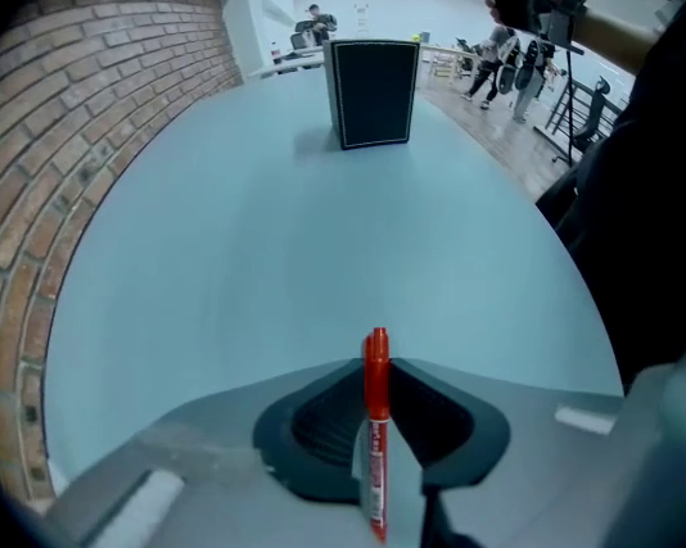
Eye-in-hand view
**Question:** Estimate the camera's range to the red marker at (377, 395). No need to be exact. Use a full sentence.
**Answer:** The red marker at (377, 395) appears at a camera distance of 10 cm.

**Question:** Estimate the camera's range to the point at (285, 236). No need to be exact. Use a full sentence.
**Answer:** The point at (285, 236) appears at a camera distance of 15 cm.

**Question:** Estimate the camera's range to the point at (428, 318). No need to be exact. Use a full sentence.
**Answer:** The point at (428, 318) appears at a camera distance of 11 cm.

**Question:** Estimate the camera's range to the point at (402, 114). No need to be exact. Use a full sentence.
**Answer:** The point at (402, 114) appears at a camera distance of 16 cm.

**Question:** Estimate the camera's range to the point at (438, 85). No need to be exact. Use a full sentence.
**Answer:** The point at (438, 85) appears at a camera distance of 233 cm.

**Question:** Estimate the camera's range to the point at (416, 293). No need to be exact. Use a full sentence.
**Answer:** The point at (416, 293) appears at a camera distance of 12 cm.

